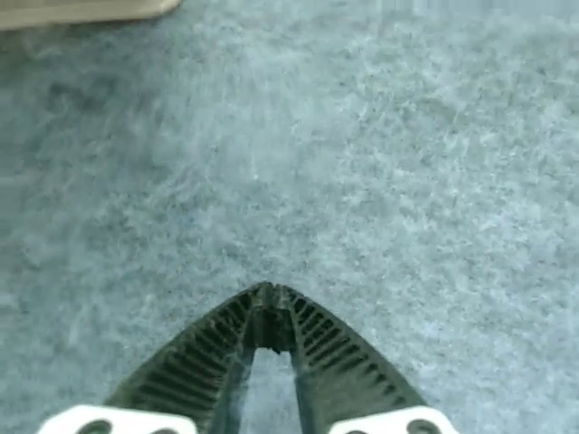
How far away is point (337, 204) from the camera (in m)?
0.15

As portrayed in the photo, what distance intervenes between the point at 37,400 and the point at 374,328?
0.12m

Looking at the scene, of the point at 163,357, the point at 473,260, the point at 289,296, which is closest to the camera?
the point at 163,357

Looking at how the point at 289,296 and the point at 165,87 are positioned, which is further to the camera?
the point at 165,87

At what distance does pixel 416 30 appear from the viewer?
0.532 ft

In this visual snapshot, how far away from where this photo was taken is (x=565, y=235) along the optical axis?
0.472 feet

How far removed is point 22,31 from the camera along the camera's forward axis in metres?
0.17

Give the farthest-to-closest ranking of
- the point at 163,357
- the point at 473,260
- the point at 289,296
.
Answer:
the point at 473,260 > the point at 289,296 > the point at 163,357

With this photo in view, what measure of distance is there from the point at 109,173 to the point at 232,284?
63 mm

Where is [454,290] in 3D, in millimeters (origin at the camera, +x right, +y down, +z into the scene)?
(54, 25, 141)

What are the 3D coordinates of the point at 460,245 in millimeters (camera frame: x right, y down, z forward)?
(57, 10, 144)

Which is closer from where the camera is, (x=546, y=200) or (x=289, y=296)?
(x=289, y=296)

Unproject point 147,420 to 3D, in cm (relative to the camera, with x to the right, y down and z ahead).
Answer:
(-2.6, 3.6, 7.1)

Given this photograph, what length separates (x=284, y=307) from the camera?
114 millimetres

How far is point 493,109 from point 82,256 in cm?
16.0

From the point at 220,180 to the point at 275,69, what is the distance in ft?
0.16

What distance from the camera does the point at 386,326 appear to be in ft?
0.46

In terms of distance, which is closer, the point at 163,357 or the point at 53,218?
the point at 163,357

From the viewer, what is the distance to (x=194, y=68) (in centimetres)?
16.2

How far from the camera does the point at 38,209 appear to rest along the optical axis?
151mm

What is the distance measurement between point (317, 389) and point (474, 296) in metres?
0.08

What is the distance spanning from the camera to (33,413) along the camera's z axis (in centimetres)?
13.5

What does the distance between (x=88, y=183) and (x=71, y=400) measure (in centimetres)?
7.5
